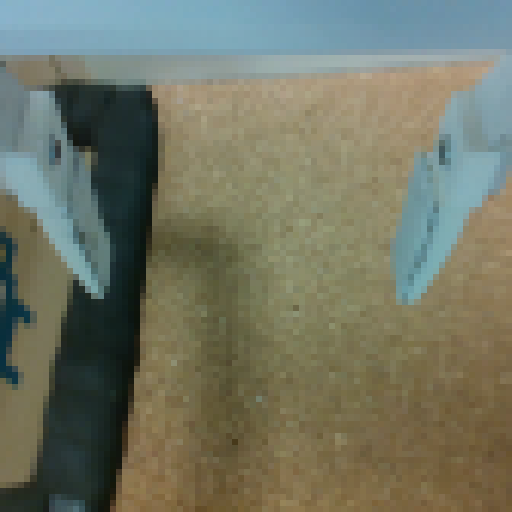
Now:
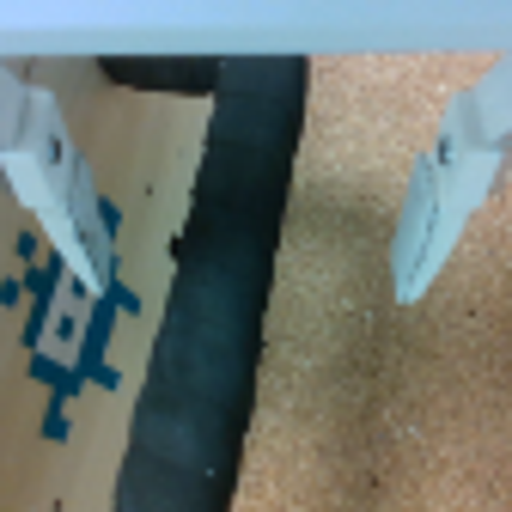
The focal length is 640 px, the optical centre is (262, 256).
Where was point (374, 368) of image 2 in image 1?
[228, 358]
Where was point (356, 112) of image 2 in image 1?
[200, 163]
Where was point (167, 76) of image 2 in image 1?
hidden
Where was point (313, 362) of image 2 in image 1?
[179, 359]
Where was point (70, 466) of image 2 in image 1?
out of view
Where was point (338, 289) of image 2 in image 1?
[195, 300]
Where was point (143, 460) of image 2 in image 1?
[63, 393]
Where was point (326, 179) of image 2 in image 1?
[180, 216]
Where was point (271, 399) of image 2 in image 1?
[147, 392]
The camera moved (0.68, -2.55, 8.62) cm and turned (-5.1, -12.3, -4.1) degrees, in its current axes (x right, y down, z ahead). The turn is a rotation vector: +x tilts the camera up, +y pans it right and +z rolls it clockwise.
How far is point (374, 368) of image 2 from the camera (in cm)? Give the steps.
In image 1: (228, 358)
Lens distortion: small
Corrected for the turn = (228, 358) rotated by (5.1, 12.3, 4.1) degrees = (361, 303)
Disparity in y = 303 − 368 = -65 px
Pixels from centre = 303 − 256 = 47 px
Depth = (focal length × move down − pixels from centre × move ahead) / disparity = (640 × (-2.55) − 47 × 8.62) / (-65) = (-1632 − 405.14) / (-65) = -2037.14 / (-65) = 31.3 cm
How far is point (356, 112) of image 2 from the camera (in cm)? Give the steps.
In image 1: (200, 163)
Lens distortion: small
Corrected for the turn = (200, 163) rotated by (5.1, 12.3, 4.1) degrees = (347, 104)
Disparity in x = 347 − 356 = -9 px, too small to triangulate
Depth ≈ 37.6 cm
